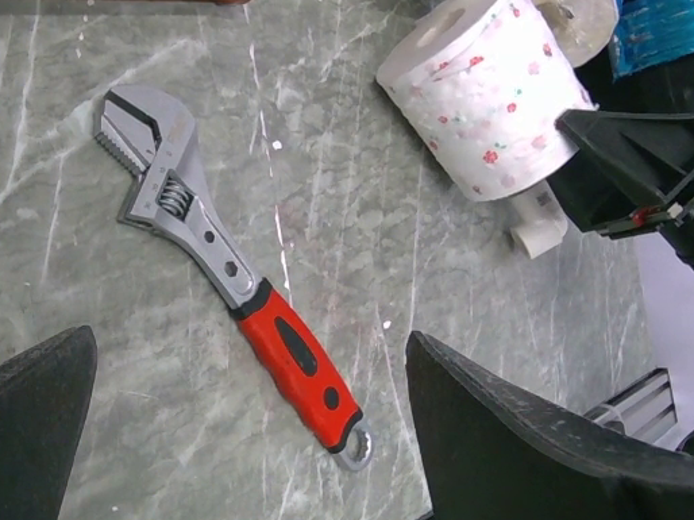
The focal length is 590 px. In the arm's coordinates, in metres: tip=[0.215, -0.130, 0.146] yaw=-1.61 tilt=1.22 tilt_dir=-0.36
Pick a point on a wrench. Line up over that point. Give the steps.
Wrench: pixel (145, 128)
Where the gripper would land: (50, 364)
Gap right in the image ~ 0.028 m
Gap up in the image ~ 0.112 m
Image right, in the arm's axes = (cos(yaw), sin(yaw)) = (cos(-1.61), sin(-1.61)) = (-0.039, -0.999)
Image up, in the arm's axes = (-sin(yaw), cos(yaw)) = (0.999, -0.039)
Move = gap right * image right + gap up * image up = 0.028 * (-0.039, -0.999) + 0.112 * (0.999, -0.039) = (0.111, -0.032) m
New position = tip + move = (0.215, -0.130) + (0.111, -0.032) = (0.326, -0.162) m
Distance to move = sqrt(0.111**2 + (-0.032)**2) = 0.116 m
Lined up already (within 0.02 m)? 0.116 >= 0.02, so no
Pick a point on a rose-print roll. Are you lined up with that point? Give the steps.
Rose-print roll: pixel (478, 81)
Where the gripper would land: (50, 364)
Gap right in the image ~ 0.220 m
Gap up in the image ~ 0.184 m
Image right, in the arm's axes = (cos(yaw), sin(yaw)) = (cos(-1.61), sin(-1.61)) = (-0.039, -0.999)
Image up, in the arm's axes = (-sin(yaw), cos(yaw)) = (0.999, -0.039)
Move = gap right * image right + gap up * image up = 0.220 * (-0.039, -0.999) + 0.184 * (0.999, -0.039) = (0.175, -0.227) m
New position = tip + move = (0.215, -0.130) + (0.175, -0.227) = (0.390, -0.357) m
Distance to move = sqrt(0.175**2 + (-0.227)**2) = 0.287 m
Lined up (within 0.02 m)? 0.287 >= 0.02, so no
